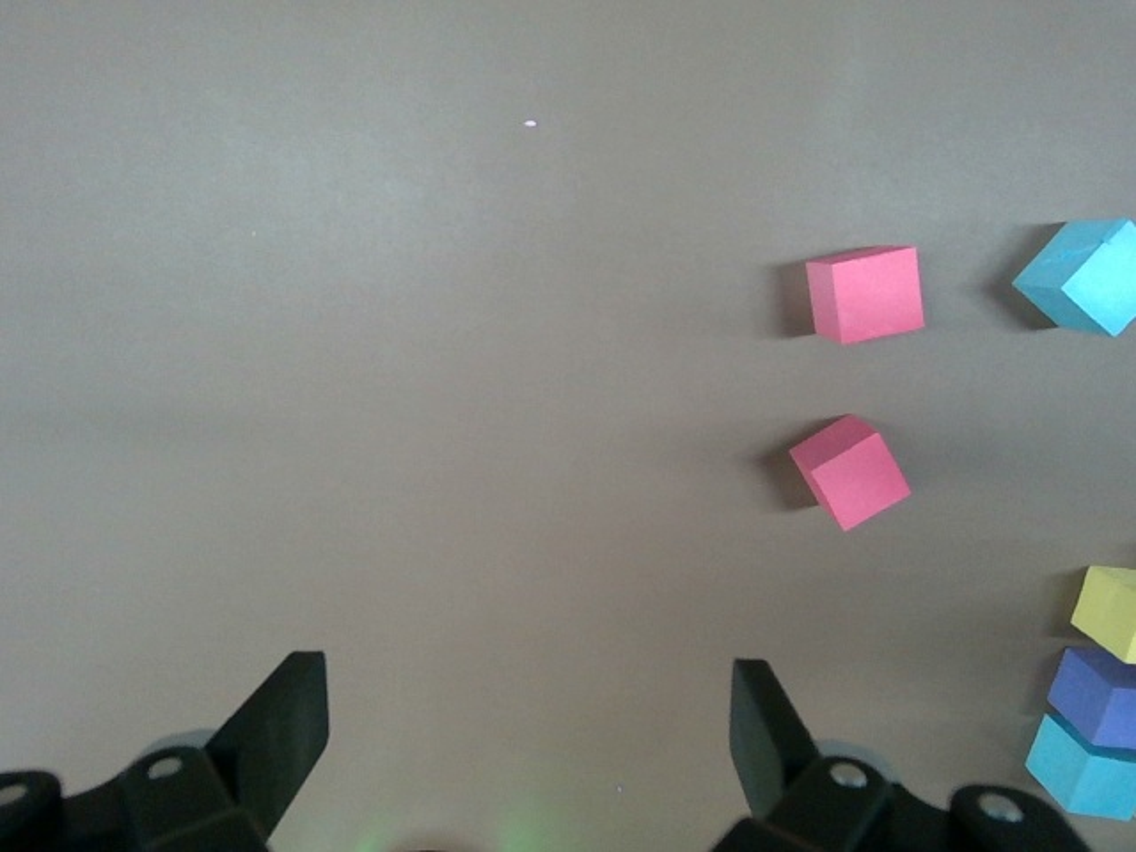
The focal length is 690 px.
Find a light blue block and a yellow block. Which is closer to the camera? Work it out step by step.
Light blue block: pixel (1078, 279), depth ≈ 48.9 cm
Yellow block: pixel (1106, 604), depth ≈ 58.9 cm
Comparison: 48.9 < 58.9
Answer: light blue block
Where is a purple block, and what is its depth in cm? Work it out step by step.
Position in the image: (1094, 684)
Endpoints: (1092, 648), (1092, 744)
Apparent span = 744 - 648 = 96 px
Physical span ≈ 8.2 cm
Depth = focal length * physical span / apparent span = 690 * 8.2 / 96 = 58.9 cm
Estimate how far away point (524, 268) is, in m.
0.546
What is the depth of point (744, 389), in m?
0.571
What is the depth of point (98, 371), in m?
0.568
